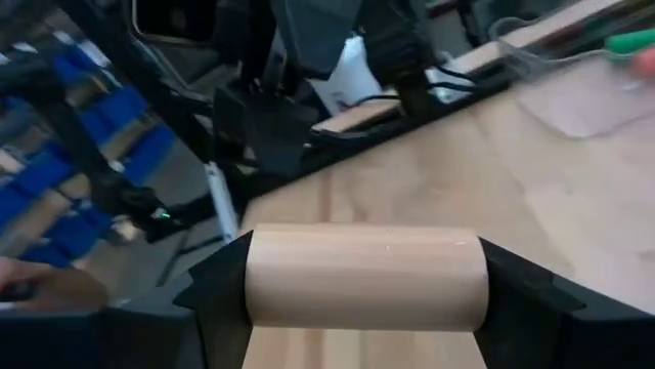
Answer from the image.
**Need to know if the surface at <274, 196> is further from the camera than the plain wooden cylinder at <364, 279>. Write 1 for yes and 0 for no.**
1

**Need to know if the surface at <604, 135> is further from the camera than the surface at <495, 50>. Write 1 for yes and 0 for no.**
0

**Need to know if the surface at <264, 69> is further from the camera than the surface at <581, 64>. Write 1 for yes and 0 for no.**
0

**Need to know if the surface at <541, 169> is further from the camera than the surface at <310, 265>. Write 1 for yes and 0 for no.**
1

**The surface at <310, 265> is how far from the plain wooden cylinder at <364, 279>?**
1.5 centimeters

**The surface at <541, 169> and the surface at <604, 135>: distance?**
7.2 centimeters

